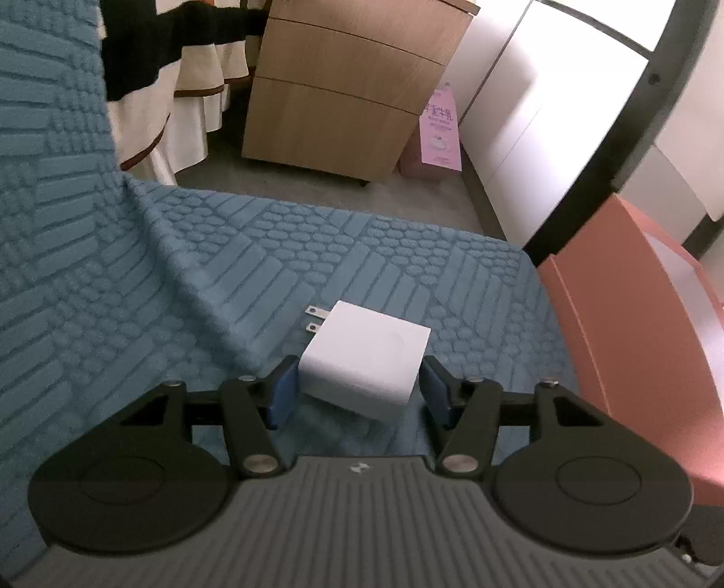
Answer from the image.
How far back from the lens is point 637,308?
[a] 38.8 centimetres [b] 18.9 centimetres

[b]

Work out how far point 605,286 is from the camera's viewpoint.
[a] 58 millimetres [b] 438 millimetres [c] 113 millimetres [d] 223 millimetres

[d]

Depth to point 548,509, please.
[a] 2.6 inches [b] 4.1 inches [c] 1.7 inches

[c]

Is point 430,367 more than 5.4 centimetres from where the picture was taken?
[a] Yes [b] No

[a]

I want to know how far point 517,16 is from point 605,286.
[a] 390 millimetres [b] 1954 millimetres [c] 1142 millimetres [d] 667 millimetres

[c]

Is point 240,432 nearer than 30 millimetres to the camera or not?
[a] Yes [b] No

[b]

